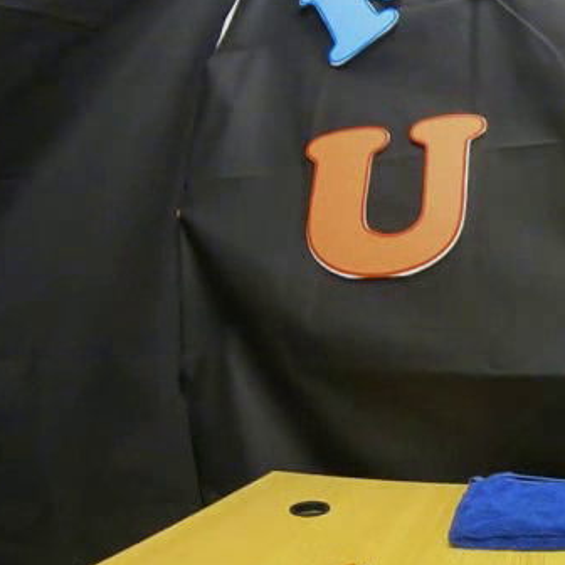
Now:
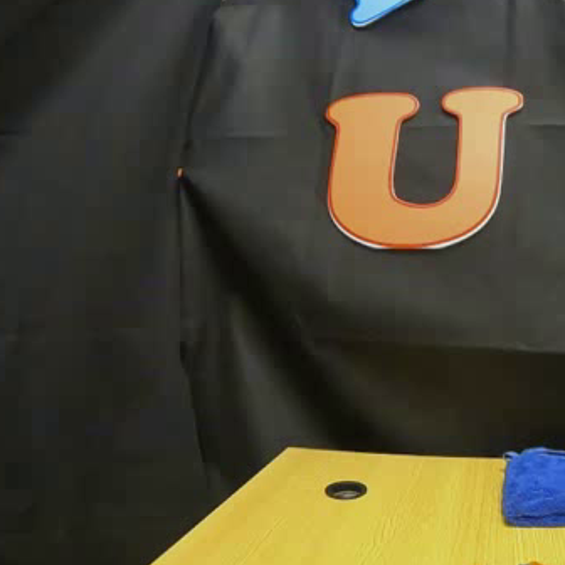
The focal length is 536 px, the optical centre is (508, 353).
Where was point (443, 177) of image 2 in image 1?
[411, 205]
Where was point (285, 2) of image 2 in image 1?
[271, 46]
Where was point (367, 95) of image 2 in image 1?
[342, 130]
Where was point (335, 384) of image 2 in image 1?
[320, 411]
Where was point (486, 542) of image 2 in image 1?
[423, 562]
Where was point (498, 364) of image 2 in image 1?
[467, 387]
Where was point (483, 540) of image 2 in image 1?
[420, 560]
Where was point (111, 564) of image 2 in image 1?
out of view
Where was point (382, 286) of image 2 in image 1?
[357, 315]
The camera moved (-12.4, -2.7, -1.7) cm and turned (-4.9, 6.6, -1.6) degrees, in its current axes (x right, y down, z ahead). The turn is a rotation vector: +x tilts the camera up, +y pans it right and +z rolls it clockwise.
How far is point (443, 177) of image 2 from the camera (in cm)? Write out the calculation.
Match in image 1: (411, 205)
Lens distortion: too large to triangulate
Depth by eye ~ 71.7 cm
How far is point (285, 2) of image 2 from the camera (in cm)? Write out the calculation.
Match in image 1: (271, 46)
Lens distortion: too large to triangulate
Depth by eye ~ 70.3 cm
